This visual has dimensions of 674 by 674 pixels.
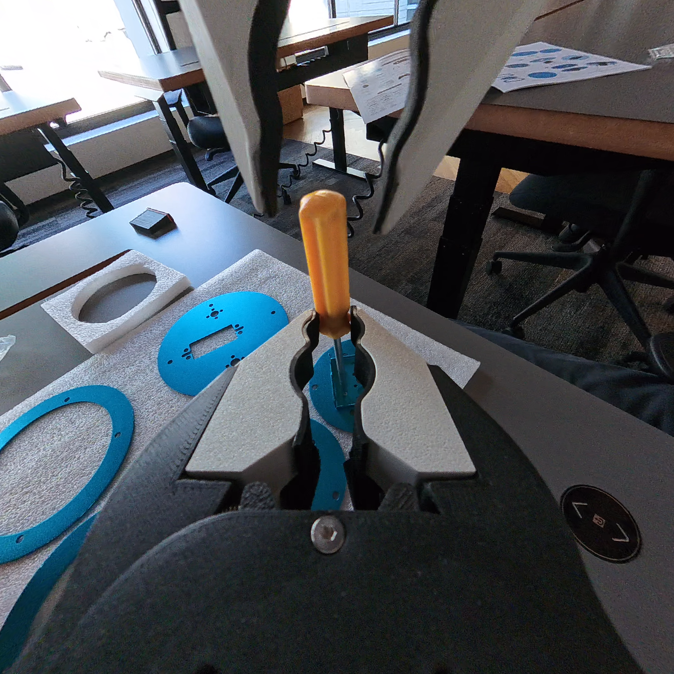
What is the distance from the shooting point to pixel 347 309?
0.13 meters

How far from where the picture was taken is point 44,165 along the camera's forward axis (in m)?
0.89

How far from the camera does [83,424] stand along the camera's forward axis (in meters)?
0.22

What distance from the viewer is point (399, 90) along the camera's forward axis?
453mm

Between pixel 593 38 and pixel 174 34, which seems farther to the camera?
pixel 174 34

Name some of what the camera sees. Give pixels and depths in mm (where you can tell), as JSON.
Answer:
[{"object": "small black box", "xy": [153, 222], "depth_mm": 413}, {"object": "large ring", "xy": [65, 467]}, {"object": "white foam sheet", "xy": [255, 277], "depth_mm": 315}, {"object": "raised bracket", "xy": [337, 390], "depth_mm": 209}, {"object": "orange-handled screwdriver", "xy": [324, 255], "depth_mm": 105}]

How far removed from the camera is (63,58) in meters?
2.16

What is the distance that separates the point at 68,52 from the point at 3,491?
353.6cm

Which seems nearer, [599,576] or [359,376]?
[359,376]

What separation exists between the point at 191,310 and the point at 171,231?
0.20 meters

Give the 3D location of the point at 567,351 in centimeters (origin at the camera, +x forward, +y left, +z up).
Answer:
(100.1, -81.7, -5.0)

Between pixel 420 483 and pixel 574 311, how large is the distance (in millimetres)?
1390

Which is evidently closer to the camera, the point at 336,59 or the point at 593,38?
the point at 593,38

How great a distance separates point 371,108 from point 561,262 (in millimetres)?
989

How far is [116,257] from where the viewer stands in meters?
0.38

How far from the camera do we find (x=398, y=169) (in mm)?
75

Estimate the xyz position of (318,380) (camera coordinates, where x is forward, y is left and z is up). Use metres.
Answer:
(0.220, 0.014, -0.034)

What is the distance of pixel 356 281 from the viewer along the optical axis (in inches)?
11.63
